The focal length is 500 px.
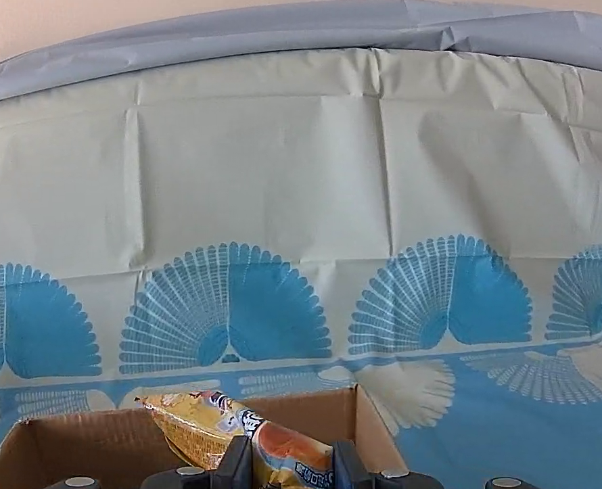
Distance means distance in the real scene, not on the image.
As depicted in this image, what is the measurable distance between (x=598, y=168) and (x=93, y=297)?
76.8 centimetres

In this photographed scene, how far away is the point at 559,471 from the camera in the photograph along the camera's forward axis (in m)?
0.413

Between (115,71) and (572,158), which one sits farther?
(572,158)

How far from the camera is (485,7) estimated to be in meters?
0.773

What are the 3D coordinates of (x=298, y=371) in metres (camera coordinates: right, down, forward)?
(-0.003, 0.160, 0.625)

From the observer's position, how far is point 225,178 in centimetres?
63.7

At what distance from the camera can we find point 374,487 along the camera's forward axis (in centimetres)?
9.1

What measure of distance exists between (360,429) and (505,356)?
1.194 ft

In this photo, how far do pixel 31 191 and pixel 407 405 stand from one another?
1.784 feet

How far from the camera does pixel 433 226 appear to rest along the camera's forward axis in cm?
65.8

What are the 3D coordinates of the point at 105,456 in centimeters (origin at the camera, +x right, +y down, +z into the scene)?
(-15.7, 16.4, 35.4)

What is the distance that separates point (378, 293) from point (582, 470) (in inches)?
13.44

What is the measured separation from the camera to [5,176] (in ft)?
1.946

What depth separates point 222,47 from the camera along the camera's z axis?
649 millimetres

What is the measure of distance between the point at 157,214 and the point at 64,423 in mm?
326

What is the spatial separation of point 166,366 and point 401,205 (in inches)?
14.46

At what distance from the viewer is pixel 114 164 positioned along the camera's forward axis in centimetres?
61.4

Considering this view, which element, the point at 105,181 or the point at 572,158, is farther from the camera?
the point at 572,158

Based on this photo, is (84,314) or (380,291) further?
(380,291)

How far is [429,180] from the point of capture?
662mm

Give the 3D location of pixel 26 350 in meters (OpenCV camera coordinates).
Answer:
(-0.359, 0.125, 0.579)
